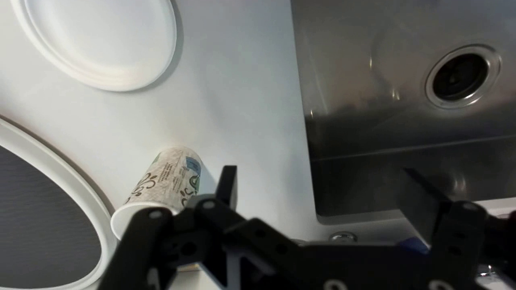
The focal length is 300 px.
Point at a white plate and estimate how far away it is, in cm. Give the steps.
Location: (101, 40)
Opposite edges: (34, 45), (175, 45)
Apparent span = 175 - 34 = 141 px
Actual span ~ 15.1 cm
Distance from the camera = focal length * actual span / apparent span = 300 * 15.1 / 141 = 32.1 cm
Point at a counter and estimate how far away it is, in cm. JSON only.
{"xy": [250, 88], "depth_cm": 33.8}
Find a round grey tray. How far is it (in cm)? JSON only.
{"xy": [36, 225], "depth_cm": 47.2}
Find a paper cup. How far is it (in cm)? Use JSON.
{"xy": [173, 177], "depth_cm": 33.9}
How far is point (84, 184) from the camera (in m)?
0.429
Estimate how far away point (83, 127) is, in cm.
38.1
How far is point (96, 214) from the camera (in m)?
0.445
